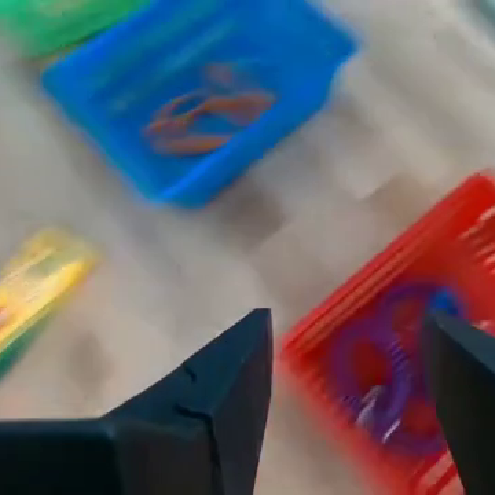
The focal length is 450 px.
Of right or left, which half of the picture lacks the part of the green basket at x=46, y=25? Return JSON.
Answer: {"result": "right"}
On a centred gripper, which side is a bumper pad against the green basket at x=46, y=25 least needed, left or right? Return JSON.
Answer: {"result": "right"}
